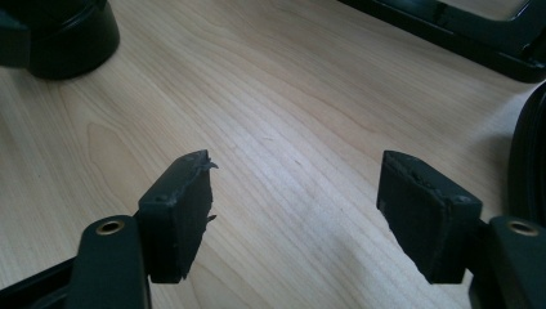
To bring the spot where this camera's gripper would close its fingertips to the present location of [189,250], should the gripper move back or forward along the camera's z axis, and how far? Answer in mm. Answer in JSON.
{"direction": "back", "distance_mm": 38}

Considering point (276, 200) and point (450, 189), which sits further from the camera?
point (276, 200)

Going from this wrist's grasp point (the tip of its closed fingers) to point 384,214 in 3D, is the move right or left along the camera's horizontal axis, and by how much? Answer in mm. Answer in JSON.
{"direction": "right", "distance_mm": 30}

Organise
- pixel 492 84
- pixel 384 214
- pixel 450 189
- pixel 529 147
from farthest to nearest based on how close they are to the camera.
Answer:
pixel 492 84 > pixel 529 147 > pixel 384 214 > pixel 450 189

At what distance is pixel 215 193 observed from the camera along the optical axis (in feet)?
0.533

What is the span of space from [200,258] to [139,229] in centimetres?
8.8

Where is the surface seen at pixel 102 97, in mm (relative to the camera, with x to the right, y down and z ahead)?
(-128, -43, 210)

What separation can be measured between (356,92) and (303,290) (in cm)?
12.8

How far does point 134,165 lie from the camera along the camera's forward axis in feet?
0.582

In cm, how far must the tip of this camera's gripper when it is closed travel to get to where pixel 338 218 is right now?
5.3

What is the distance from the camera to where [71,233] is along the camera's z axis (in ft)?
0.522

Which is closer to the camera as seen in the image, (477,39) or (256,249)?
(256,249)

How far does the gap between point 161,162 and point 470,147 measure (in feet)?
0.611

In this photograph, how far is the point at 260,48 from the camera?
0.220 meters

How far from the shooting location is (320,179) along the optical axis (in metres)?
0.161

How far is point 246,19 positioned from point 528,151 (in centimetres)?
21.2

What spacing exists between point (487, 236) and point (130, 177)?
176mm

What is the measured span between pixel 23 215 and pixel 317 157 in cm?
18.0

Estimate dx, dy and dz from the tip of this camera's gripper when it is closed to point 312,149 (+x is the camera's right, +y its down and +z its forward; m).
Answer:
(0.015, -0.009, 0.058)

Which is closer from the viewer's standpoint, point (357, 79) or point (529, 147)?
point (529, 147)

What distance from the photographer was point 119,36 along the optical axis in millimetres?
239

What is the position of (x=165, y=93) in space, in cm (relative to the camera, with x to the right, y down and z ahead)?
(-7.9, -4.5, 20.5)

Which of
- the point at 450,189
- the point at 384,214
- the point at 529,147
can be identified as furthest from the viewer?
the point at 529,147

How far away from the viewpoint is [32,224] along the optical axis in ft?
0.538

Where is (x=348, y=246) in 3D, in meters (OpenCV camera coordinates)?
(0.038, 0.047, 0.142)

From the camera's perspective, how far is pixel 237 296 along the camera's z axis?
135 millimetres

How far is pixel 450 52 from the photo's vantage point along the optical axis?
20.0 cm
